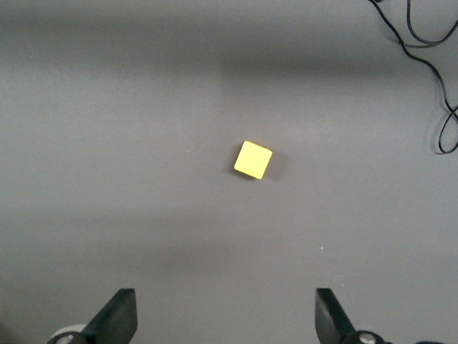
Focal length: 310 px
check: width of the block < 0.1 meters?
yes

